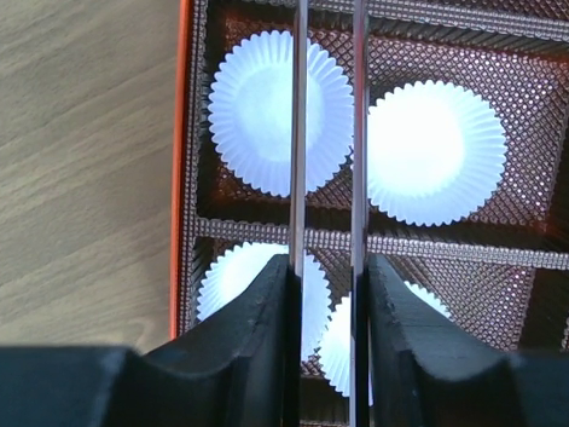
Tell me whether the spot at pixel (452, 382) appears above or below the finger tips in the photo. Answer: below
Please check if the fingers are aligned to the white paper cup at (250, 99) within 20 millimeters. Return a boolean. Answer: false
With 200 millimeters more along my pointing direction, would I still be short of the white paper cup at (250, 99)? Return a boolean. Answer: false
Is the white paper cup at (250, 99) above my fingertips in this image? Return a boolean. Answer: true
